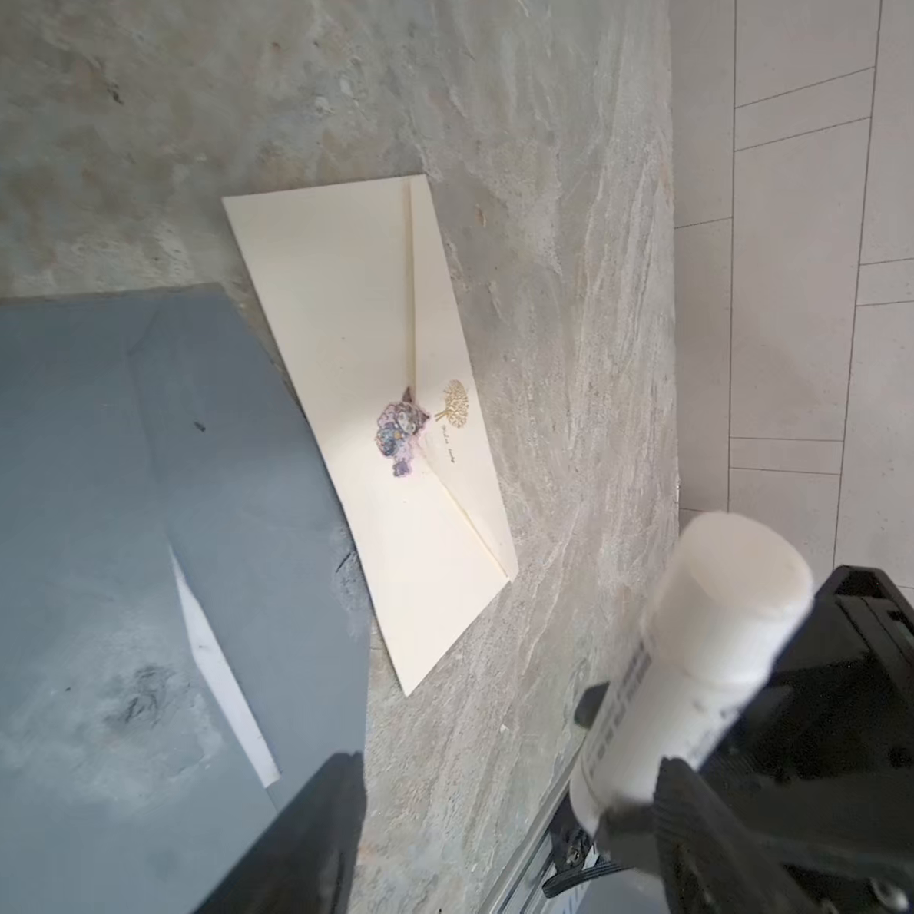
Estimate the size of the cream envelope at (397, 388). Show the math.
True size ≈ 21.9 cm
Edges: (323, 187), (479, 611)
Size in pixels = √((479 - 323)² + (611 - 187)²) = 452 px
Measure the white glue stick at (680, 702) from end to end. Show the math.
True size ≈ 7.0 cm
Edges: (630, 806), (767, 527)
Size in pixels = √((767 - 630)² + (806 - 527)²) = 311 px
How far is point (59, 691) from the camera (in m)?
0.151
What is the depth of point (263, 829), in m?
0.209
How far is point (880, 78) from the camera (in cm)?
47.6
